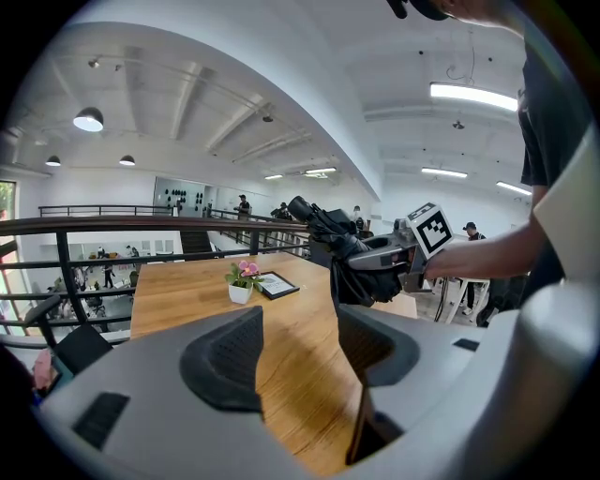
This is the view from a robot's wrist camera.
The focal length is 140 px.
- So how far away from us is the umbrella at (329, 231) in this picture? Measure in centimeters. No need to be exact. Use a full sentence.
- The umbrella at (329, 231) appears at a camera distance of 25 centimeters.
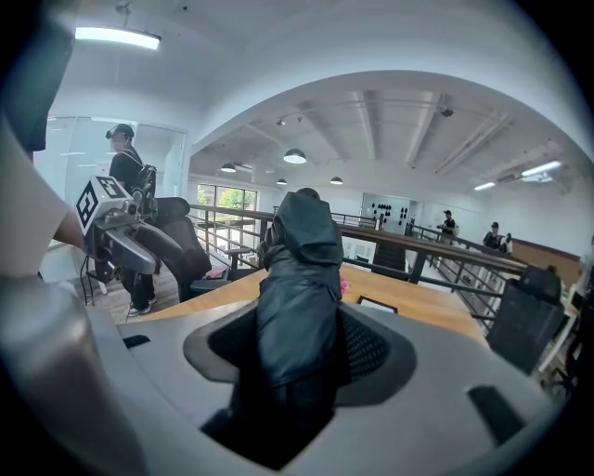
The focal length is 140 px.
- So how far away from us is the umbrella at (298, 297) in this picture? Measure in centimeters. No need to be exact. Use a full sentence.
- The umbrella at (298, 297) appears at a camera distance of 7 centimeters.
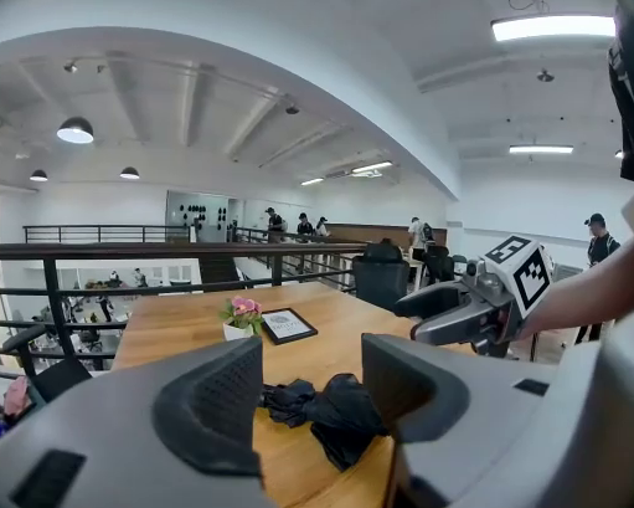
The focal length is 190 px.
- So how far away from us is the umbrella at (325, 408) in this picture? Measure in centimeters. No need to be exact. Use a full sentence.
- The umbrella at (325, 408) appears at a camera distance of 27 centimeters.
